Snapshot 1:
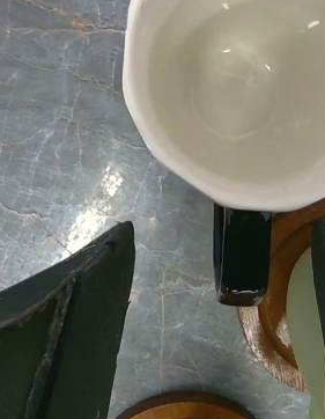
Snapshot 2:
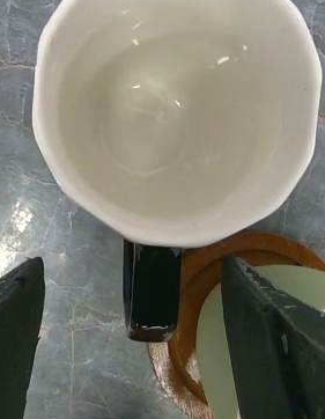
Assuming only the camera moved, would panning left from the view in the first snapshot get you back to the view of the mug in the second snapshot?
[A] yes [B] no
B
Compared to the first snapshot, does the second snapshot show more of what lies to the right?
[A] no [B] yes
B
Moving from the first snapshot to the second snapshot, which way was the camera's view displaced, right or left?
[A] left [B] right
B
